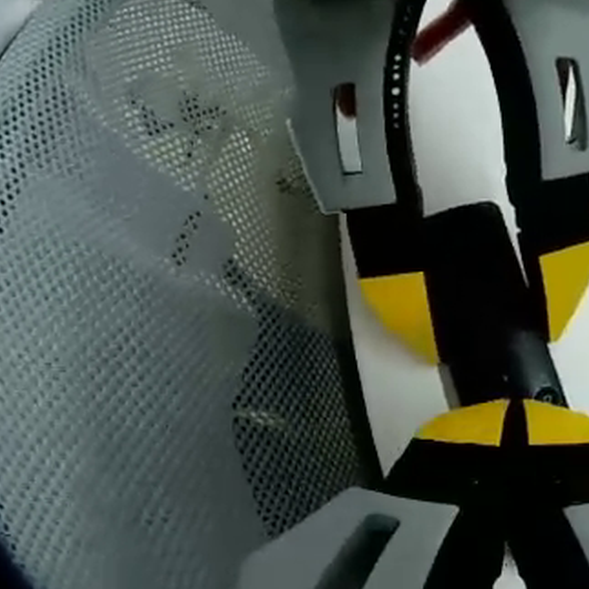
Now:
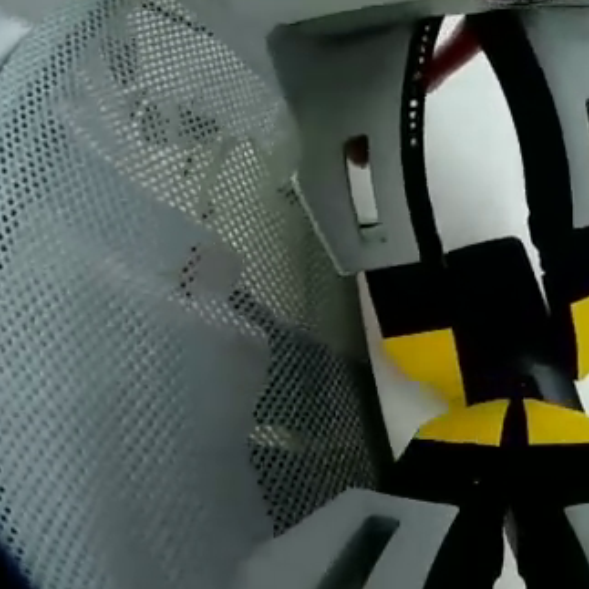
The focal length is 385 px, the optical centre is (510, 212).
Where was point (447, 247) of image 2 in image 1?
[429, 208]
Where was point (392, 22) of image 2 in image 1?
out of view
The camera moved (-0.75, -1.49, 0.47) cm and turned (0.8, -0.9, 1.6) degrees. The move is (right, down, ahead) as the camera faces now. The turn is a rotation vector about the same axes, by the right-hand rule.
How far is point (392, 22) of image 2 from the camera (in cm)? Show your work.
Same point in image 1: out of view, so can't triangulate
Estimated depth ≈ 7.1 cm
